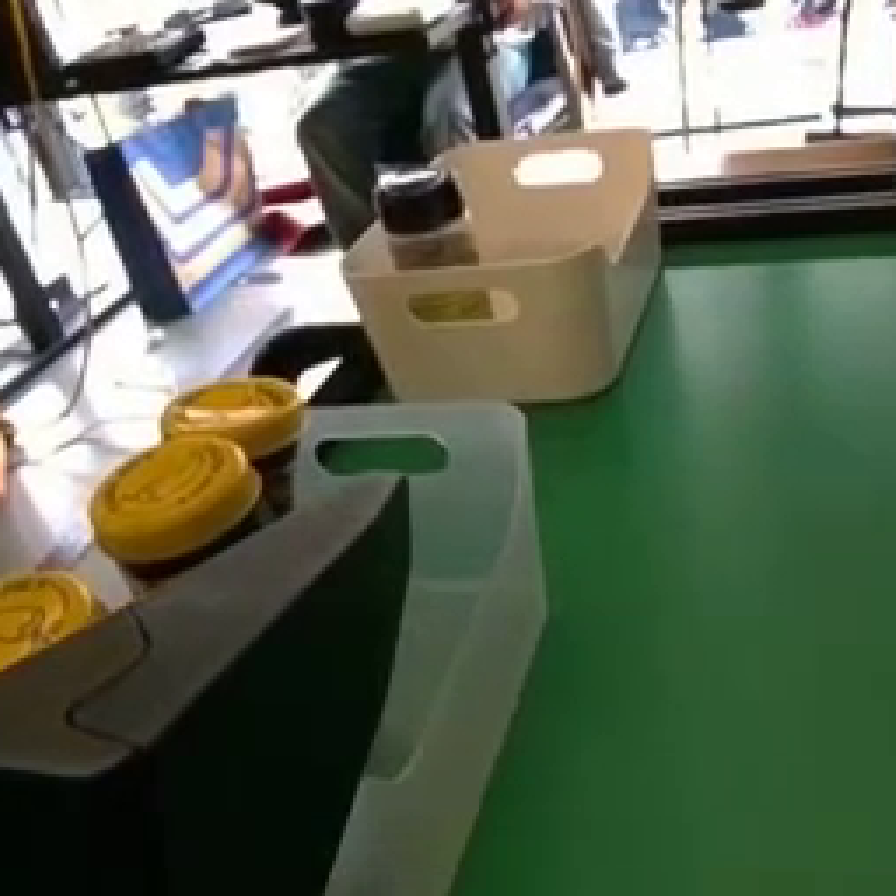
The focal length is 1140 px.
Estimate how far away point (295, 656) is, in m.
0.077
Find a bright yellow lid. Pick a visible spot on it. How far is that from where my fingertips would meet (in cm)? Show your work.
Where the fingertips would meet: at (707, 531), depth ≈ 11.0 cm
Bright yellow lid: at (246, 411), depth ≈ 38.5 cm
Forward = object depth − fingertip depth = 38.5 − 11.0 = 27.5 cm
Right of the fingertips ≈ -13.1 cm
Down from the fingertips ≈ 0.7 cm
Distance = √(forward² + right² + down²) = √(27.5² + (-13.1)² + 0.7²) = 30.5 cm
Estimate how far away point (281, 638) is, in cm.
7.5
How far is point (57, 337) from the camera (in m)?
2.866
